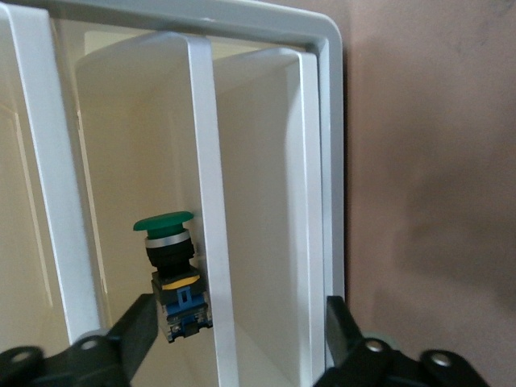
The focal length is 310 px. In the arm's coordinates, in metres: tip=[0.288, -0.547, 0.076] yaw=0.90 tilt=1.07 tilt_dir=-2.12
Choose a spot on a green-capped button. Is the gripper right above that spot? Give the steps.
Green-capped button: pixel (170, 267)
Spot straight below the gripper: (358, 277)
Error right in the picture: about -0.057 m
Error up in the picture: about 0.011 m
Picture right, in the arm's axes = (cos(yaw), sin(yaw)) = (cos(0.90), sin(0.90)) = (0.622, 0.783)
Picture up, in the arm's axes = (-sin(yaw), cos(yaw)) = (-0.783, 0.622)
Move = error right * picture right + error up * picture up = -0.057 * (0.622, 0.783) + 0.011 * (-0.783, 0.622) = (-0.044, -0.038) m
Goal = tip + move = (0.288, -0.547) + (-0.044, -0.038) = (0.244, -0.585) m
Length of the move = sqrt((-0.044)^2 + (-0.038)^2) = 0.058 m
Lined up (within 0.02 m)? 0.058 >= 0.02, so no
